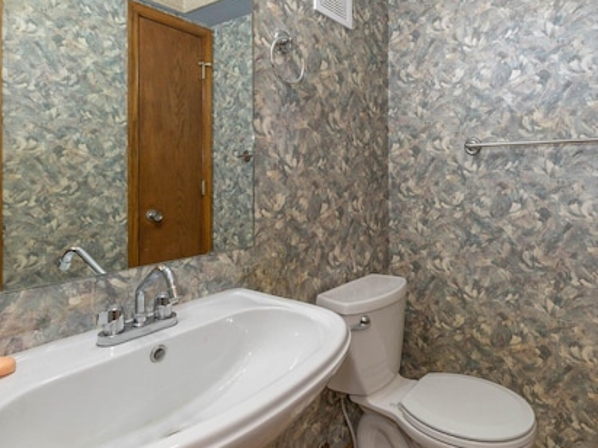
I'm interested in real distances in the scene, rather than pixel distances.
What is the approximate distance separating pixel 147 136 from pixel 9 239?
0.37 metres

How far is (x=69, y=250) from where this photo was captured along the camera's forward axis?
3.07ft

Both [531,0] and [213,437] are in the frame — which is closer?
[213,437]

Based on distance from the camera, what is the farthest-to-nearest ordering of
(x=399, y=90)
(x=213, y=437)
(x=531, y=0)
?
(x=399, y=90) → (x=531, y=0) → (x=213, y=437)

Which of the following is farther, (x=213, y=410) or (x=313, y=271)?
(x=313, y=271)

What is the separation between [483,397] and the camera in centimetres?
131

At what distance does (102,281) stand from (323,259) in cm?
78

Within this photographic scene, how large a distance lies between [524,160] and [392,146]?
2.04ft

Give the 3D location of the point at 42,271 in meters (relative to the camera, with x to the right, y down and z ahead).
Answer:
(-0.53, 0.09, 0.90)

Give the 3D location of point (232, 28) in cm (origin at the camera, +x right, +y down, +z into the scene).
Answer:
(-20, -61, 118)

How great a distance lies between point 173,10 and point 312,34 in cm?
53

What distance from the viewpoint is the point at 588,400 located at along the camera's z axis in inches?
53.7

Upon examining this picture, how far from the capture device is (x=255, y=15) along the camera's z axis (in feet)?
3.97

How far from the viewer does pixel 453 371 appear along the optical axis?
170 centimetres

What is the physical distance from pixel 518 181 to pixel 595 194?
10.9 inches

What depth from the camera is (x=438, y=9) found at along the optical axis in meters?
1.62

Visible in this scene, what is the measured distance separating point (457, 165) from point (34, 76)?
4.84ft

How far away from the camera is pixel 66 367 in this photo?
787 millimetres

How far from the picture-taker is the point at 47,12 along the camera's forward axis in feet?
2.85

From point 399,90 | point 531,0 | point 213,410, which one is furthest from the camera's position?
point 399,90

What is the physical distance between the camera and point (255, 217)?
1.27m

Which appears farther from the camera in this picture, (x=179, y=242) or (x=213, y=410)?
(x=179, y=242)

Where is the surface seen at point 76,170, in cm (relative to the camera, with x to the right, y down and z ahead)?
(-49, -12, 94)
